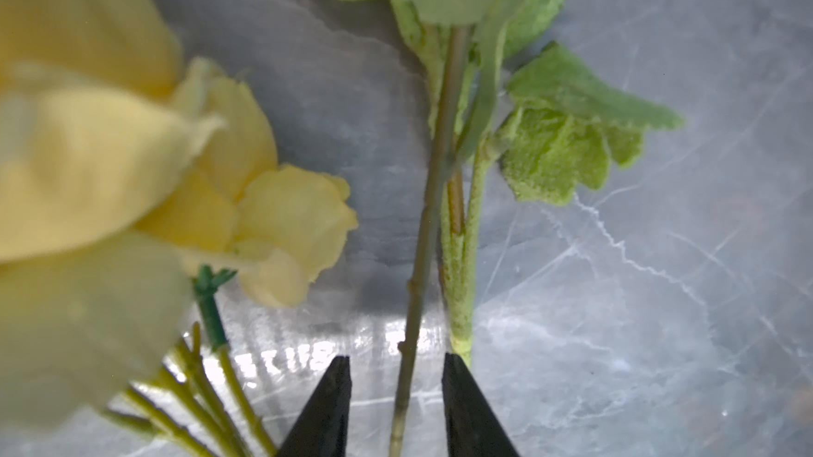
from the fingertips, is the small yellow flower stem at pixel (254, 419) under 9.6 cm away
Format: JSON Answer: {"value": true}
